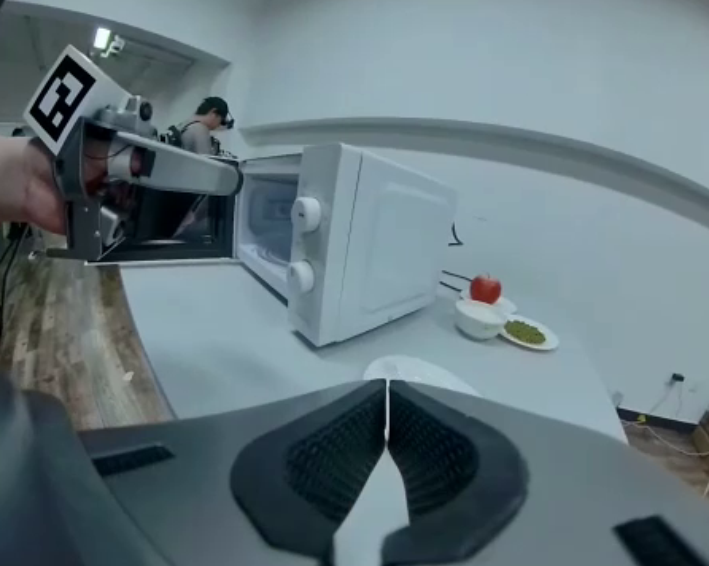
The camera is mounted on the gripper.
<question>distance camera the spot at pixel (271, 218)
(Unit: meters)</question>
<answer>0.637 meters</answer>
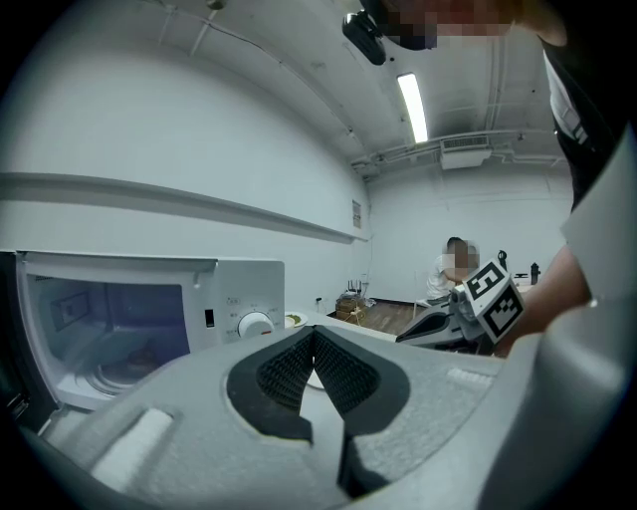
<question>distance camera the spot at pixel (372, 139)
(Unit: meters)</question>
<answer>2.442 meters</answer>
